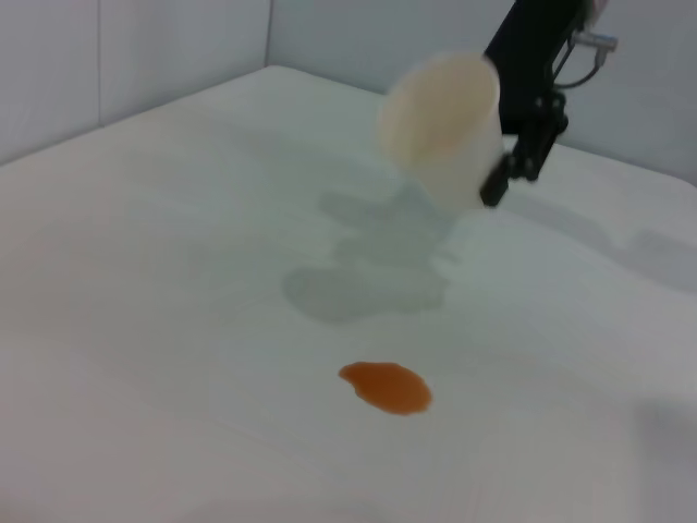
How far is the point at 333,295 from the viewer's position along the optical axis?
0.456 m

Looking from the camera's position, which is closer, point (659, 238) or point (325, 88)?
point (659, 238)

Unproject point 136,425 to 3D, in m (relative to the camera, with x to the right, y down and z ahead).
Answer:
(-0.099, 0.078, 0.323)

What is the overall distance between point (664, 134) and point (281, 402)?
0.684 m

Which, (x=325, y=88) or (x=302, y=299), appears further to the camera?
(x=325, y=88)

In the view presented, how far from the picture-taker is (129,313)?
396mm

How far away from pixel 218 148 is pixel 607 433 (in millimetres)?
428

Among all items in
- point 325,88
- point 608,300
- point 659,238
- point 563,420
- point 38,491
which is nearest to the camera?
point 38,491

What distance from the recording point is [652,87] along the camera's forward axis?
2.663ft

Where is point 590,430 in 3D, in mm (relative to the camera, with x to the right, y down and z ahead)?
(144, 96, 386)

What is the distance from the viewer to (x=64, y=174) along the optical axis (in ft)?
1.742

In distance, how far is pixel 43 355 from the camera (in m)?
0.351

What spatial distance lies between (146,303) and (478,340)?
0.216 meters

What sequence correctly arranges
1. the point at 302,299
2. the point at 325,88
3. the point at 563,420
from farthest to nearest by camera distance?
the point at 325,88 > the point at 302,299 > the point at 563,420

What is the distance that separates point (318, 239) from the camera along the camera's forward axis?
0.523 meters

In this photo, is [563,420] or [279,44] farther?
[279,44]

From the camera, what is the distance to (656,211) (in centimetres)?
72.6

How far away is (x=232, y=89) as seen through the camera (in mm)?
809

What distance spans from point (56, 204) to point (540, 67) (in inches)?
13.80

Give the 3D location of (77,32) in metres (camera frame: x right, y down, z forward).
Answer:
(-0.222, -0.197, 0.567)

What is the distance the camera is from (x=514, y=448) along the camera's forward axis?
0.361 meters

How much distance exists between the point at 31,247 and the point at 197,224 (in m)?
0.117

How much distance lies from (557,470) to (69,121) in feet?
1.599
